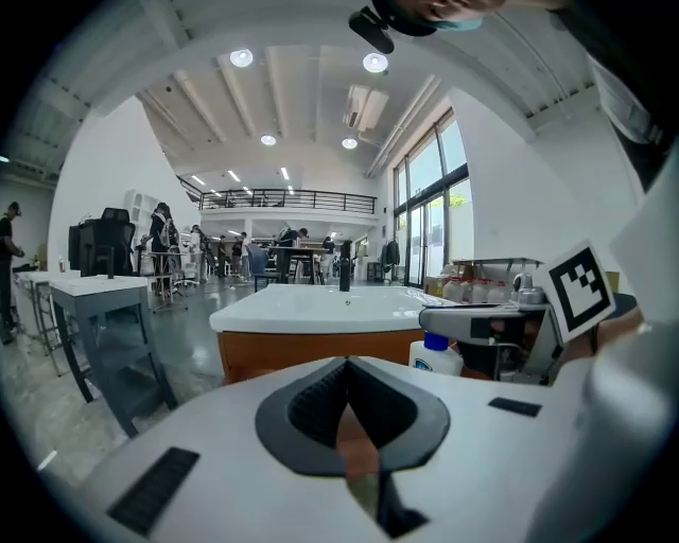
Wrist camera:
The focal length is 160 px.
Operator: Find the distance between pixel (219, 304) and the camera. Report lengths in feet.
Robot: 6.1
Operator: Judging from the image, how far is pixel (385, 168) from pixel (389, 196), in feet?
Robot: 4.1
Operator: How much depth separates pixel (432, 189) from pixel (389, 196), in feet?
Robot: 6.4
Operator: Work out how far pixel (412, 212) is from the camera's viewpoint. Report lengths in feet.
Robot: 14.6
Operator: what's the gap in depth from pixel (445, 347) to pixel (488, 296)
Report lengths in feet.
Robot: 4.2
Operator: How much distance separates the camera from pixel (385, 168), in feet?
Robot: 17.4
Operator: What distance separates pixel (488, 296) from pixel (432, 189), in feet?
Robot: 10.1
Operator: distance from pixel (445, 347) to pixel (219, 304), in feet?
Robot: 8.2
